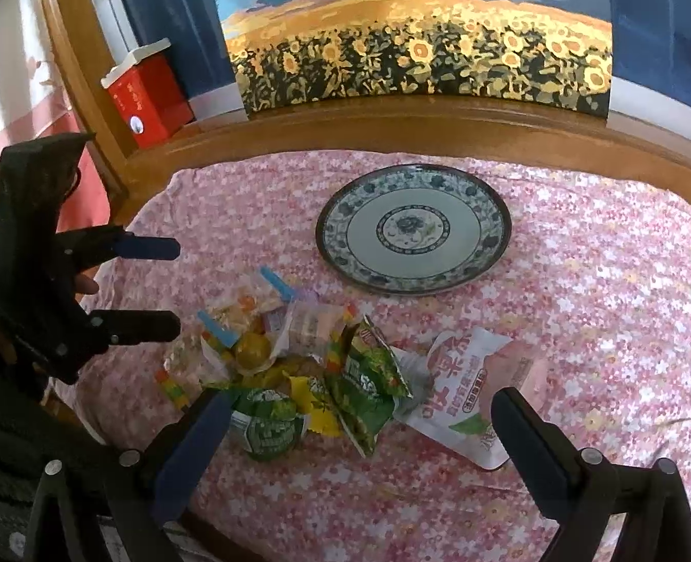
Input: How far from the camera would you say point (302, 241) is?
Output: Roughly 31.4cm.
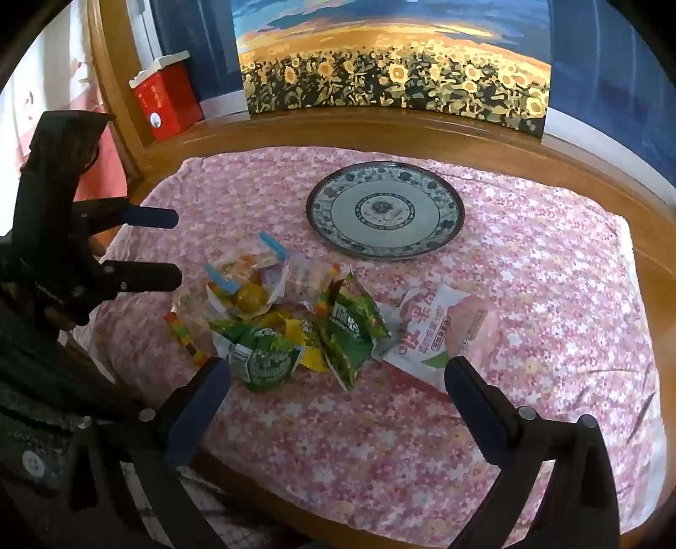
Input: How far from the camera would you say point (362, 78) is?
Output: Roughly 29.4cm.
